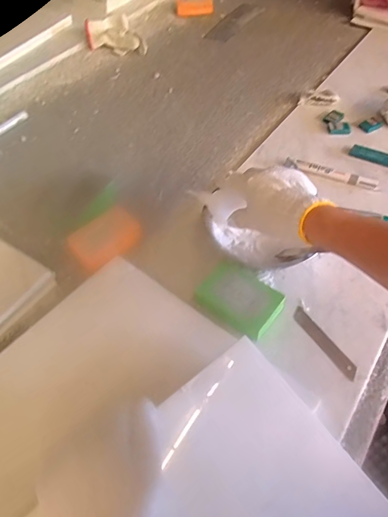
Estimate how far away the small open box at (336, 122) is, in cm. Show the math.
Endpoints: (323, 117), (350, 132)
Real span ≈ 5.6 cm
Span in the image = √((350 − 323)² + (132 − 117)²) = 31 px
Focal length ≈ 400 px
Distance from the camera = focal length × real span / span in the image = 400 × 5.6 / 31 = 72.3 cm
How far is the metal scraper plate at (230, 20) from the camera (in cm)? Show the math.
Endpoints: (211, 40), (255, 5)
Real span ≈ 14.5 cm
Span in the image = √((255 − 211)² + (40 − 5)²) = 56 px
Distance from the camera = focal length × real span / span in the image = 400 × 14.5 / 56 = 103.6 cm
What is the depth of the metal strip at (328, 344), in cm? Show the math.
Endpoints: (295, 310), (355, 376)
Real span ≈ 10.5 cm
Span in the image = √((355 − 295)² + (376 − 310)²) = 89 px
Distance from the camera = focal length × real span / span in the image = 400 × 10.5 / 89 = 47.2 cm
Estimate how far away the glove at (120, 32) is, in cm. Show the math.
Endpoints: (87, 42), (145, 42)
Real span ≈ 13.5 cm
Span in the image = 145 − 87 = 58 px
Distance from the camera = focal length × real span / span in the image = 400 × 13.5 / 58 = 93.1 cm
